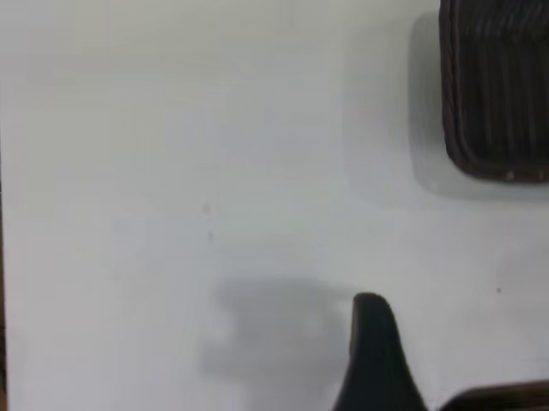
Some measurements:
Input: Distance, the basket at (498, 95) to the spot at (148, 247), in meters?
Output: 0.384 m
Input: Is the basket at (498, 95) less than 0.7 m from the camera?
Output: yep
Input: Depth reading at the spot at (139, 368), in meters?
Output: 0.525 m
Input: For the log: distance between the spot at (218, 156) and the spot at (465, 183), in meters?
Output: 0.255 m
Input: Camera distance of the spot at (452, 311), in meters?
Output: 0.516 m
